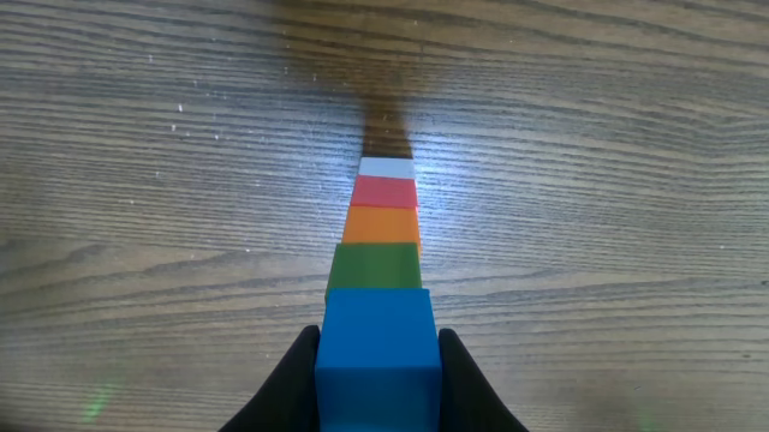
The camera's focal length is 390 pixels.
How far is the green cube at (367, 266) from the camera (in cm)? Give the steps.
Physical size: about 2.6 cm
Opposite edges: (332, 270), (418, 262)
Size in the image = sqrt((418 - 332)^2 + (270 - 262)^2) = 86 px
Distance = focal length * physical size / size in the image = 390 * 2.6 / 86 = 11.8 cm
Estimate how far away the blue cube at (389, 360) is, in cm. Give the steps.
Physical size: about 2.5 cm
Opposite edges: (316, 360), (440, 360)
Size in the image = 440 - 316 = 124 px
Distance = focal length * physical size / size in the image = 390 * 2.5 / 124 = 7.9 cm
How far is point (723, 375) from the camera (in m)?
0.260
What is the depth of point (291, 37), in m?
0.168
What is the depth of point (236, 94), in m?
0.179
